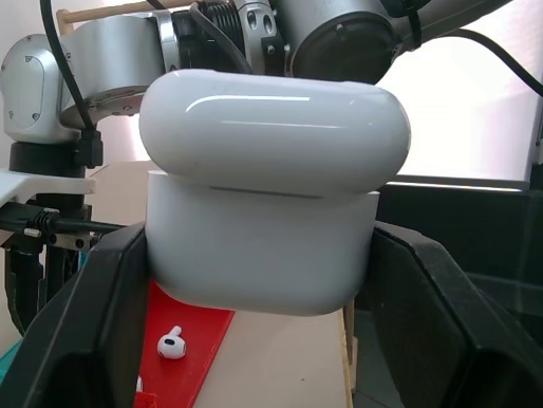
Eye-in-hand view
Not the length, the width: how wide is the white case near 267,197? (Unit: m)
0.048
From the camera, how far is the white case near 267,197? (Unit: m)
0.084
